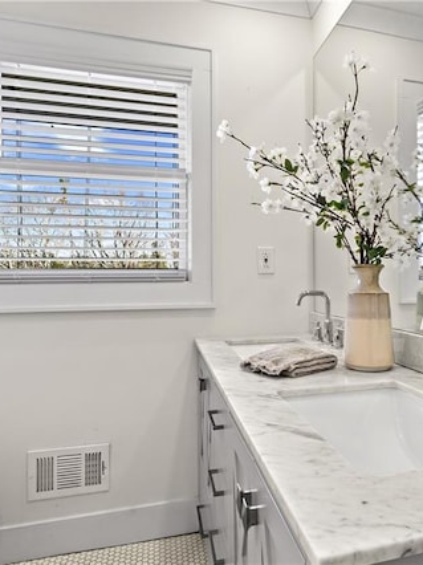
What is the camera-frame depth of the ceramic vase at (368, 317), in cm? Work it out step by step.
Edges: (369, 264), (368, 371)
True span across the view ≈ 32.4 cm
Apparent span = √((369 − 368)² + (371 − 264)²) = 107 px
Focal length ≈ 460 px
Depth = focal length × true span / apparent span = 460 × 32.4 / 107 = 139.3 cm
